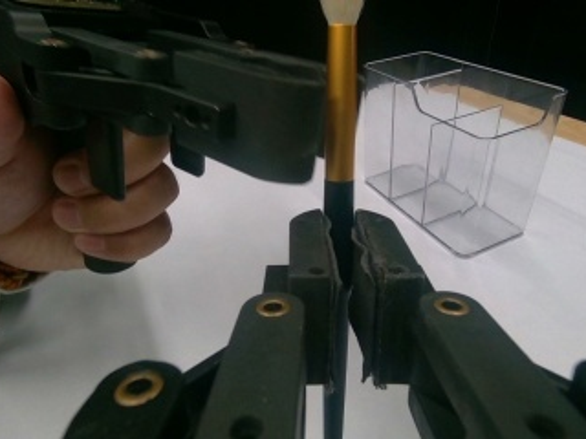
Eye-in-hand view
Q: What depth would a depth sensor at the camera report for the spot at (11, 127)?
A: 12.5 cm
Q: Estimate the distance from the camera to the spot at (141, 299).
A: 25.9 cm
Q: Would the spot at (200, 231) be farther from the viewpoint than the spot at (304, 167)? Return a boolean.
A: true
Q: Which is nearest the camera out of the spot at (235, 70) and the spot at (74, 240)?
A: the spot at (235, 70)
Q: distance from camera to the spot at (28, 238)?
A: 17.7 cm
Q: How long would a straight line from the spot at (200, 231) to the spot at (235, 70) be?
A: 23.6 cm
